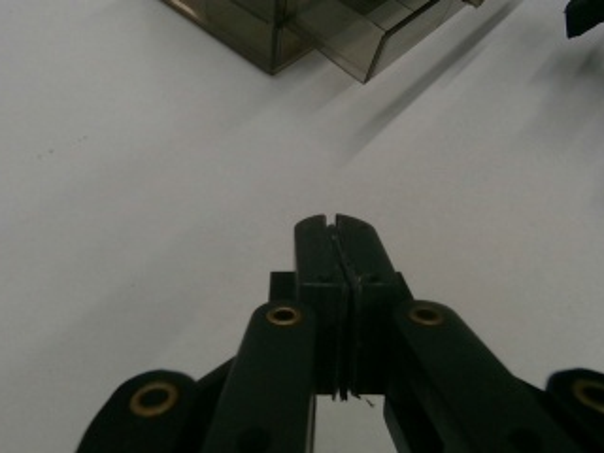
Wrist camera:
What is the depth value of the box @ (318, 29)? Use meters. Around 0.221 meters
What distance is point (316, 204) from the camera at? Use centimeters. Around 21.8 centimeters
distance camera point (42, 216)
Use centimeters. Around 19.4 centimeters
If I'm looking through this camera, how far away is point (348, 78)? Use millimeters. Around 274 millimeters
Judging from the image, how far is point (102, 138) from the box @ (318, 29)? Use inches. Around 5.2 inches
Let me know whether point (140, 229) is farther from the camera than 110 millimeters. Yes
